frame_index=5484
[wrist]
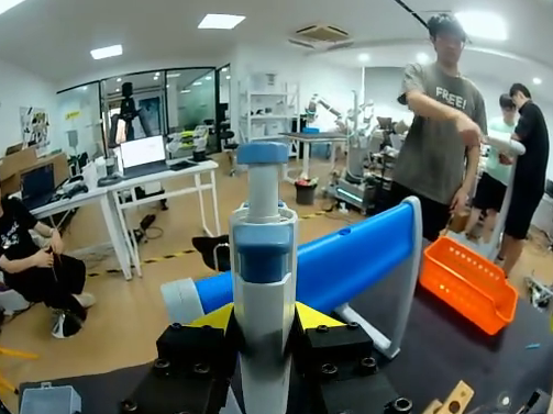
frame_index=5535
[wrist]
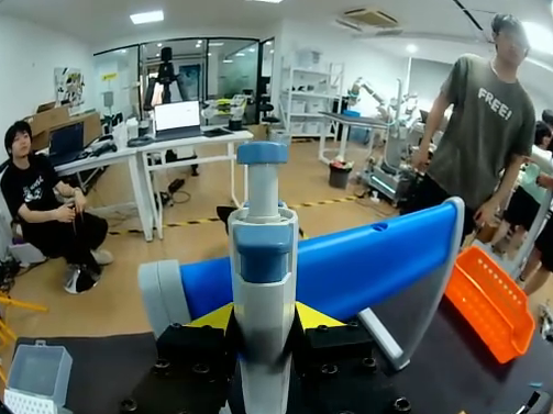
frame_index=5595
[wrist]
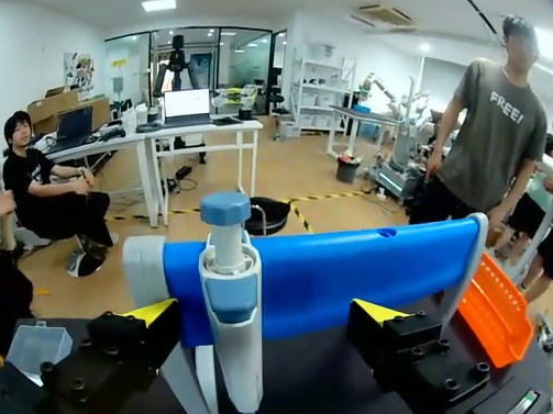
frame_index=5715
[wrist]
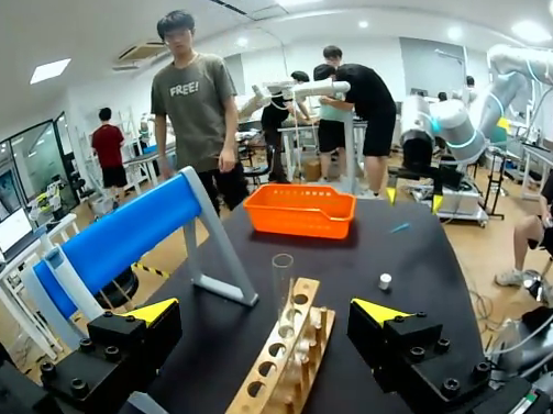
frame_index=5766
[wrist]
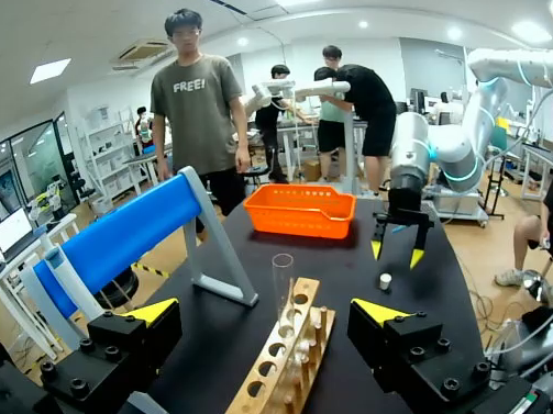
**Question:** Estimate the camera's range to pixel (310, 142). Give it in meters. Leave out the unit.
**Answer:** 3.9

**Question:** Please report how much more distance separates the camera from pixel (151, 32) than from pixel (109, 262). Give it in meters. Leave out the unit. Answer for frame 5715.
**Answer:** 2.1

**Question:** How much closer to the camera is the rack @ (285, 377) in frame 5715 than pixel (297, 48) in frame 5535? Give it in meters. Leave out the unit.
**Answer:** 3.6

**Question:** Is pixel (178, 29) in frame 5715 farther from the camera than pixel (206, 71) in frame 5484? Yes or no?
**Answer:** no

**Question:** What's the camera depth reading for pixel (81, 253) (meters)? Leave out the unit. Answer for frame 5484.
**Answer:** 1.6

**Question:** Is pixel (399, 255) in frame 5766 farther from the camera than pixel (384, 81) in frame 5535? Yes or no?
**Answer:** no

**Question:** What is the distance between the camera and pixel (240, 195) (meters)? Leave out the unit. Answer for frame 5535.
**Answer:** 2.4

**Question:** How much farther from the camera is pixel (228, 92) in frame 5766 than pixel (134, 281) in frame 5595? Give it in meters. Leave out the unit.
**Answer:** 0.9

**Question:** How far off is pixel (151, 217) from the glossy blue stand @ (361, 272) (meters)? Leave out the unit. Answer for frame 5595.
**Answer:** 1.8

